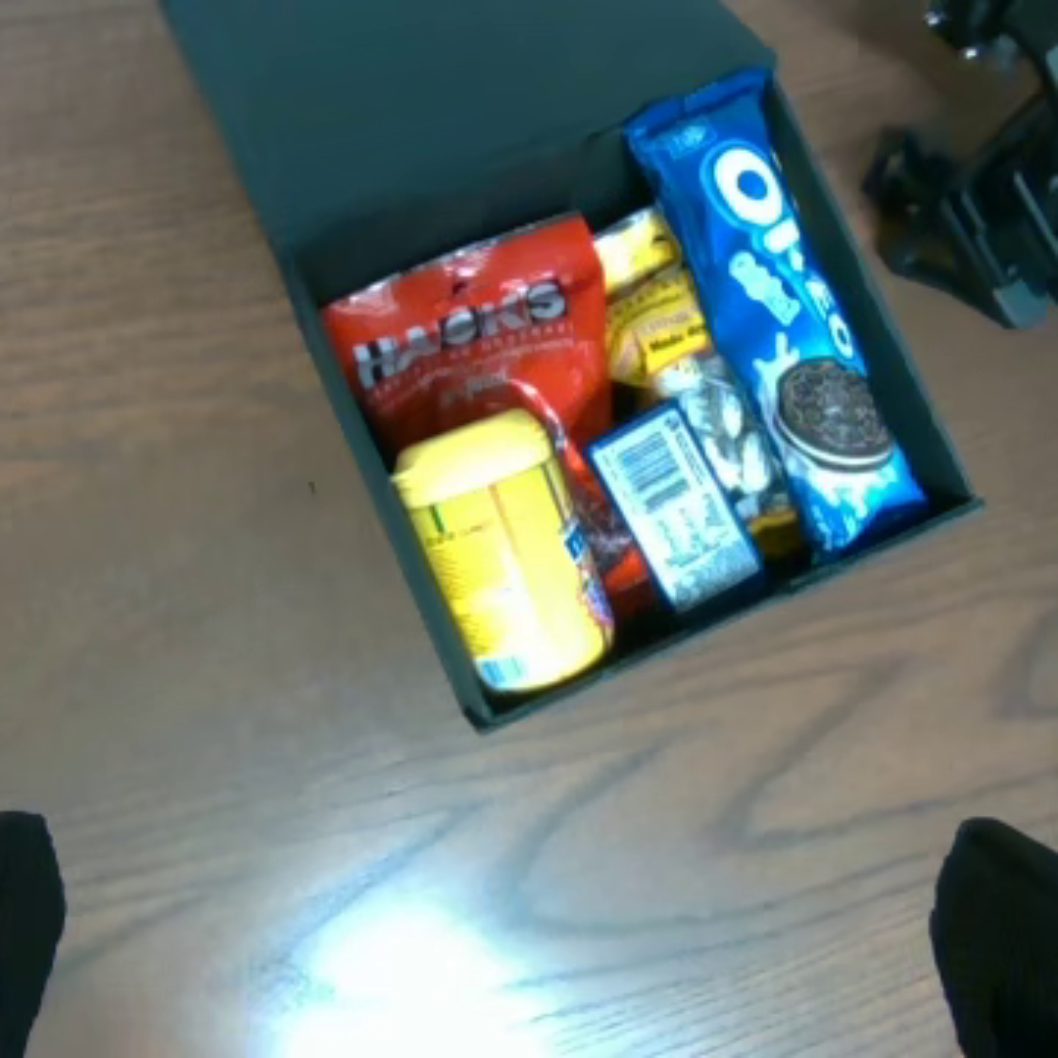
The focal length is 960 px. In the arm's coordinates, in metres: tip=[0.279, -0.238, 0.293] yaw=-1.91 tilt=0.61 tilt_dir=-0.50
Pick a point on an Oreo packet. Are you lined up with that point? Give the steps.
Oreo packet: pixel (700, 133)
Going straight down, the gripper lands at: (405, 717)
Offset right in the image ≈ 0.097 m
Offset up in the image ≈ 0.208 m
Image right, in the arm's axes = (cos(yaw), sin(yaw)) = (cos(-1.91), sin(-1.91)) = (-0.333, -0.943)
Image up, in the arm's axes = (-sin(yaw), cos(yaw)) = (0.943, -0.333)
Move = offset right * image right + offset up * image up = 0.097 * (-0.333, -0.943) + 0.208 * (0.943, -0.333) = (0.164, -0.161) m
Target = tip + move = (0.279, -0.238) + (0.164, -0.161) = (0.443, -0.399) m
Distance to move = sqrt(0.164^2 + (-0.161)^2) = 0.230 m
Lined up (within 0.02 m)? 0.230 >= 0.02, so no
